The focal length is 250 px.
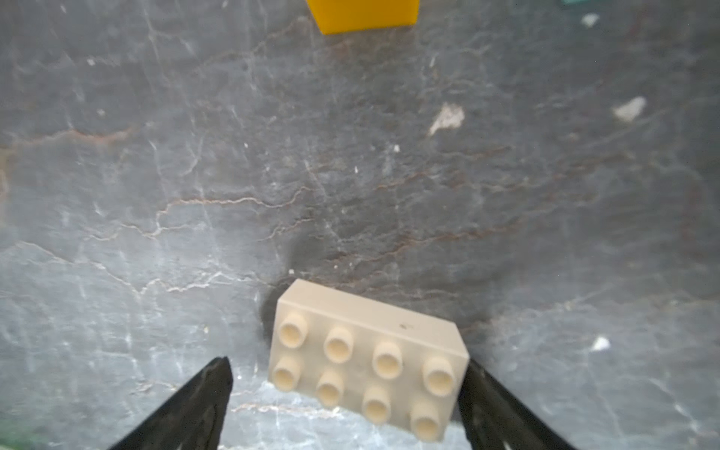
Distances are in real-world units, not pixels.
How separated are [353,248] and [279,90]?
6.0cm

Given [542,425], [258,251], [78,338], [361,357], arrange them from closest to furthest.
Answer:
[542,425], [361,357], [258,251], [78,338]

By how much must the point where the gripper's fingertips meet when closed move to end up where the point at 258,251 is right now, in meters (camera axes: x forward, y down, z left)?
(0.009, -0.041, 0.037)

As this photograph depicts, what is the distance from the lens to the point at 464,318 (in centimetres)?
9.2

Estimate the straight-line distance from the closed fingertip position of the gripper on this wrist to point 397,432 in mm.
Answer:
39

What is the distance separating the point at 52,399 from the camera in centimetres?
14.6

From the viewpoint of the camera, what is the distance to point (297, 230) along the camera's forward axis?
0.099 metres

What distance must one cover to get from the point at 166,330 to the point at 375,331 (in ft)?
0.341

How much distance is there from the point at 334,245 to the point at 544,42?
88 millimetres

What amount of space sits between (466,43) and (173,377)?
0.180m

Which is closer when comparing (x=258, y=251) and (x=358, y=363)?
(x=358, y=363)

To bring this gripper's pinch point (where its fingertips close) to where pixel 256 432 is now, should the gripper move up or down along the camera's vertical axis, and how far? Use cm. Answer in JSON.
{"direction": "down", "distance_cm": 4.2}

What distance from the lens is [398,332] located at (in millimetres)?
82

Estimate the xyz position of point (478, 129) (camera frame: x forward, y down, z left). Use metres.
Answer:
(0.081, -0.029, -0.042)

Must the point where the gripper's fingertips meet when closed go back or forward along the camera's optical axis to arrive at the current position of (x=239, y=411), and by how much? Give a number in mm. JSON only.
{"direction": "forward", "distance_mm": 25}

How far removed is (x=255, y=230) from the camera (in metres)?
0.102

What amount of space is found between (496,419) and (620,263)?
0.060 meters

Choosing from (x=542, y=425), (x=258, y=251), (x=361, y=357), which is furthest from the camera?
(x=258, y=251)

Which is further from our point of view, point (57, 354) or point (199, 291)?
point (57, 354)

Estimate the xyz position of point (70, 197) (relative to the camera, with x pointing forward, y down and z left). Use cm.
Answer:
(11.8, -1.2, 12.9)

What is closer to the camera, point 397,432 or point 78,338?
point 397,432

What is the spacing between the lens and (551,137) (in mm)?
78

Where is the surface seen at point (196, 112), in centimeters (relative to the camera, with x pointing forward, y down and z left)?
(9.8, -4.1, 5.9)

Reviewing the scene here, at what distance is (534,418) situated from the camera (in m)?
0.064

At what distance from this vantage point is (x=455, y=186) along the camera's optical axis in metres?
0.085

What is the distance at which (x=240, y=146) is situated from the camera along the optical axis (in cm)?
9.7

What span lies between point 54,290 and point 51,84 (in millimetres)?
94
